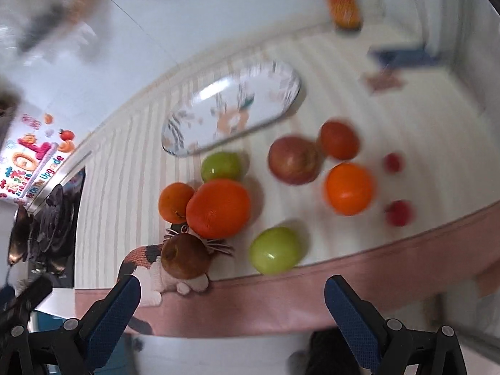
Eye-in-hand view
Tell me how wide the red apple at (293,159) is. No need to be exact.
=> It's about 7 cm across.
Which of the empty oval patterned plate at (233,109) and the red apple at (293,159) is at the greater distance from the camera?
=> The empty oval patterned plate is further.
